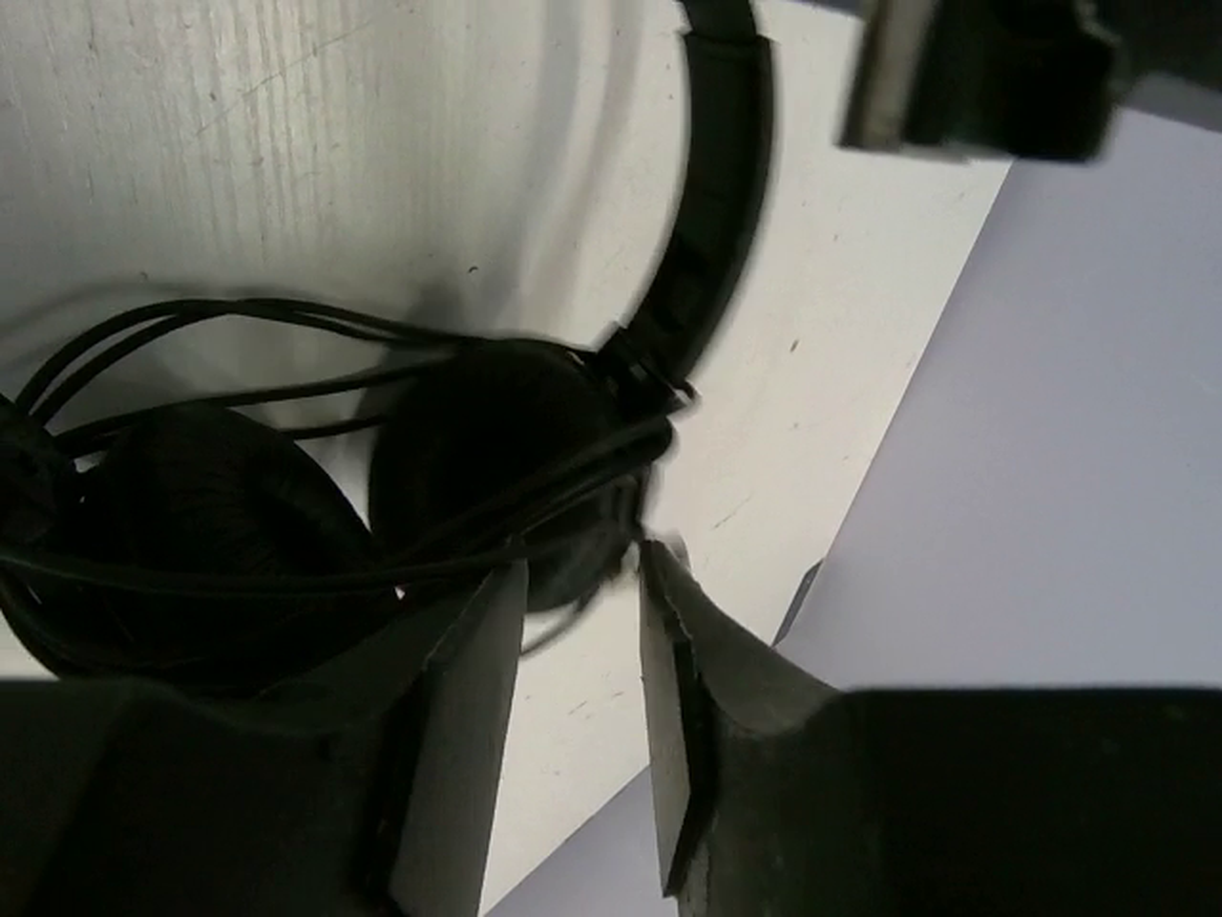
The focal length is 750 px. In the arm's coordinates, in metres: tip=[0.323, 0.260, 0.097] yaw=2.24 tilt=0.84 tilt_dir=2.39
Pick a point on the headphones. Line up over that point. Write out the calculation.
Headphones: at (478, 459)
Spot straight below the gripper: (430, 441)
Gap right in the image: about 0.007 m
Gap up in the image: about -0.004 m
Image right, in the arm's axes = (cos(yaw), sin(yaw)) = (cos(2.24), sin(2.24)) = (-0.620, 0.784)
Image up, in the arm's axes = (-sin(yaw), cos(yaw)) = (-0.784, -0.620)
Move = gap right * image right + gap up * image up = 0.007 * (-0.620, 0.784) + (-0.004) * (-0.784, -0.620) = (-0.001, 0.008) m
Goal = tip + move = (0.323, 0.260) + (-0.001, 0.008) = (0.322, 0.268) m
Length of the move = sqrt((-0.001)^2 + 0.008^2) = 0.008 m
Lined up to begin with (within 0.02 m)? 0.008 < 0.02, so yes
